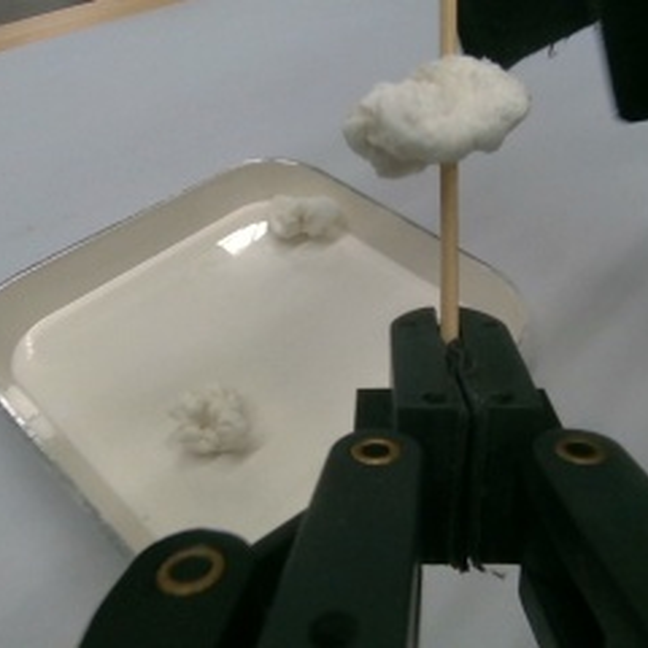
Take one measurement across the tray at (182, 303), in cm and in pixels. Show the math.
Actual span ≈ 14.9 cm
Edges: (64, 473), (371, 200)
Span in pixels = √((371 − 64)² + (473 − 200)²) = 411 px
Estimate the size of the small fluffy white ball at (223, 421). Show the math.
Actual span ≈ 2.0 cm
Edges: (179, 421), (247, 421)
Span in pixels = 247 − 179 = 68 px
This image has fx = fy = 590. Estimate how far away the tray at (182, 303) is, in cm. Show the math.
Depth = focal length × actual span / span in pixels = 590 × 14.9 / 411 = 21.4 cm
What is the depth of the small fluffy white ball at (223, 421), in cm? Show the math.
Depth = focal length × actual span / span in pixels = 590 × 2.0 / 68 = 17.4 cm
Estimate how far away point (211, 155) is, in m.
0.296
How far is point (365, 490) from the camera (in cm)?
6.5
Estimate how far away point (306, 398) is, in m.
0.197
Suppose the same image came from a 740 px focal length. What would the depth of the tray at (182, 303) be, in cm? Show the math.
Depth = focal length × actual span / span in pixels = 740 × 14.9 / 411 = 26.8 cm
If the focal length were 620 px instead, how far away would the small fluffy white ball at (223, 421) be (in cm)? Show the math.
Depth = focal length × actual span / span in pixels = 620 × 2.0 / 68 = 18.2 cm
